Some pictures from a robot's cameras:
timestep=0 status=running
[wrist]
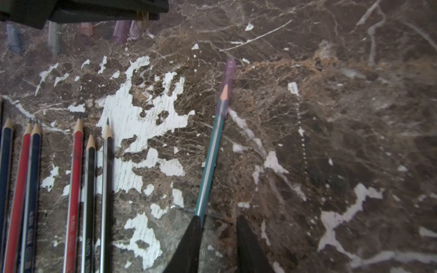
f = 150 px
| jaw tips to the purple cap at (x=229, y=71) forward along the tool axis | 0.079 metres |
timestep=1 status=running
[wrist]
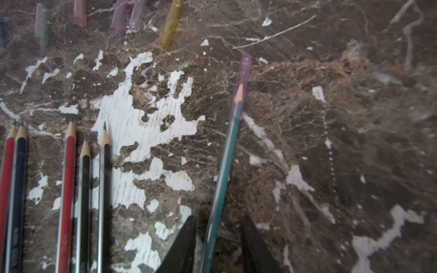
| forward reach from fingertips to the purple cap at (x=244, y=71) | 0.064 metres |
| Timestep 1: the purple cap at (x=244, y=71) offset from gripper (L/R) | Right by 0.020 metres |
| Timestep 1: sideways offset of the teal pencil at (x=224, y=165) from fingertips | Right by 0.005 metres |
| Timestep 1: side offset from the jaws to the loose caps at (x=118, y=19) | Left by 0.100 metres |
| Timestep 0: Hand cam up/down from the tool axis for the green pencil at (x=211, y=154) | Up |
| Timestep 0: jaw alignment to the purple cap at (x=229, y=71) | Right by 0.010 metres and up by 0.077 metres |
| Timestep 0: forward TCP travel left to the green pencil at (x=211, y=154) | 0.036 metres |
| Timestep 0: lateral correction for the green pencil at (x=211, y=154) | Left by 0.005 metres |
